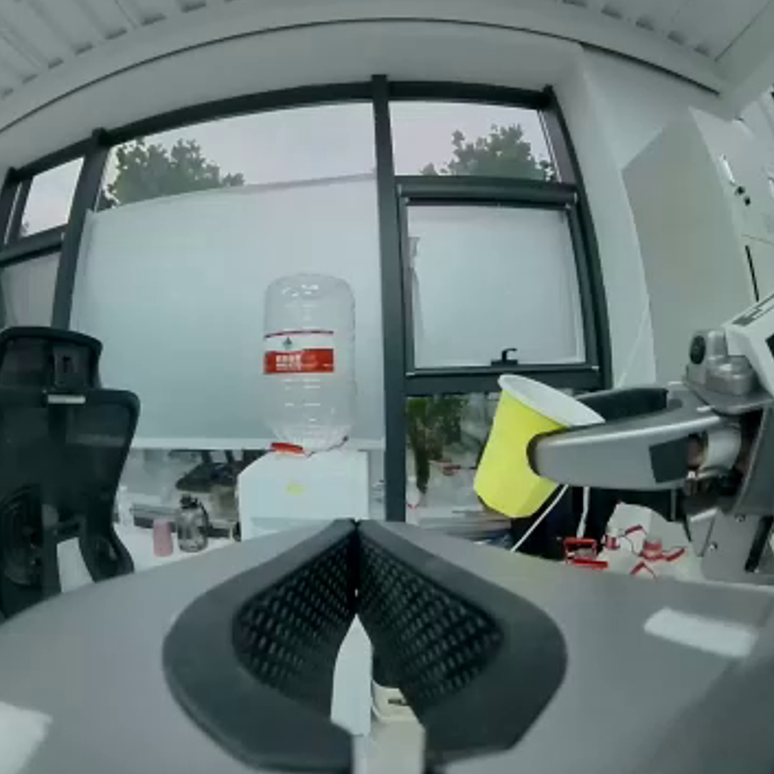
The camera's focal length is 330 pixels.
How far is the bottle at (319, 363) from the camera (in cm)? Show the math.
Physical size ≈ 21.0 cm
Opposite edges: (264, 363), (351, 363)
Size in the image = 351 - 264 = 87 px
Distance from the camera = focal length * physical size / size in the image = 330 * 21.0 / 87 = 79.7 cm
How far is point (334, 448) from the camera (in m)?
0.838
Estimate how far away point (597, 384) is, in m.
1.178
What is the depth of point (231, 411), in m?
1.324
